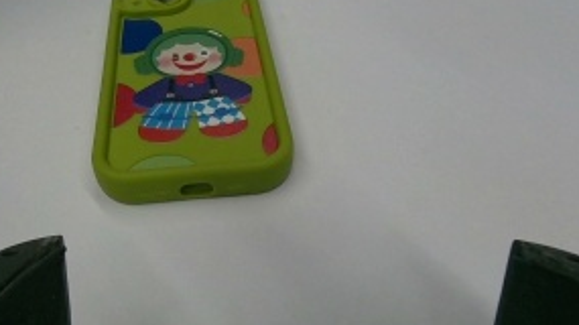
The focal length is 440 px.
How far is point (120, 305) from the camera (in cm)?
14.1
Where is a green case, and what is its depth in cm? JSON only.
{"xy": [194, 133], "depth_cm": 17.0}
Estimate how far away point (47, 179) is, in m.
0.173
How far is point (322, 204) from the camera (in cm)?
16.2
